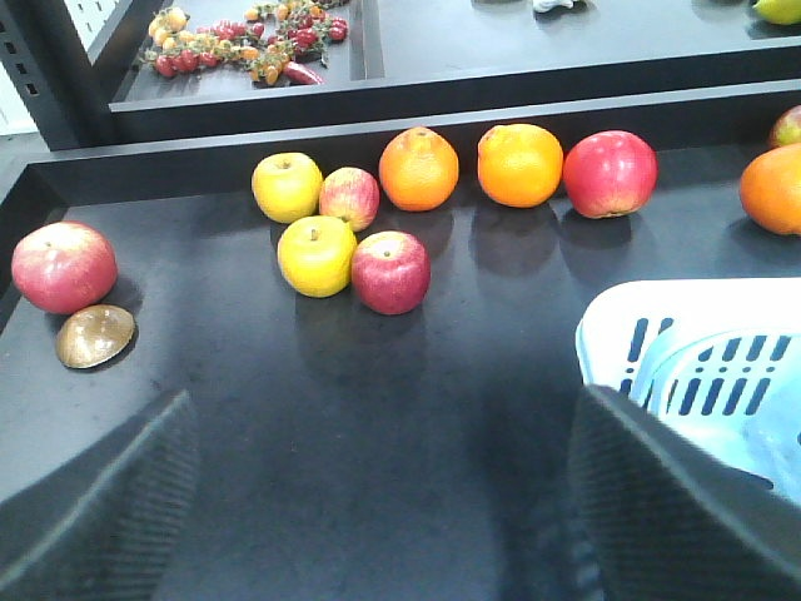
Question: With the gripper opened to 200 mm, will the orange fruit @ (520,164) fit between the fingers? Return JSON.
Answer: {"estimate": true}

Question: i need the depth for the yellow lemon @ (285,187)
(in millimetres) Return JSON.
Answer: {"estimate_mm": 682}

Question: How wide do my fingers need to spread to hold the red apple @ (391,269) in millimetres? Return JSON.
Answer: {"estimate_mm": 73}

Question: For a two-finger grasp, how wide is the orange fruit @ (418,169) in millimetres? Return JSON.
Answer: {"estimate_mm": 90}

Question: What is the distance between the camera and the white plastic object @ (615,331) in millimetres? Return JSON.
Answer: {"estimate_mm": 426}

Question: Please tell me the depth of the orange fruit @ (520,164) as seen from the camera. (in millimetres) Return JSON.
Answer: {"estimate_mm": 659}

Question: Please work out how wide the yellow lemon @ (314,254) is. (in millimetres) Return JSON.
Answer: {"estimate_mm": 72}

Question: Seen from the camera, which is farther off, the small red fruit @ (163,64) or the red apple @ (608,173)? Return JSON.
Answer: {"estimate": "small red fruit"}

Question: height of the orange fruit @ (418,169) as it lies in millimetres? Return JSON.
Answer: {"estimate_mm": 87}

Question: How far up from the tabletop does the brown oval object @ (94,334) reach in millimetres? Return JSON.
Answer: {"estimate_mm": 28}

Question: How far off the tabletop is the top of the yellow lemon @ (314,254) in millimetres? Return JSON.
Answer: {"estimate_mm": 64}

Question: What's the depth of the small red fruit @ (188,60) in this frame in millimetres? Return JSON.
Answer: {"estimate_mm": 1004}

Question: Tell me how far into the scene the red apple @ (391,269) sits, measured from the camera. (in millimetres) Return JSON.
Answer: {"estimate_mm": 573}

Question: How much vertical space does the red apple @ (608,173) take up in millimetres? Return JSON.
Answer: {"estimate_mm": 89}

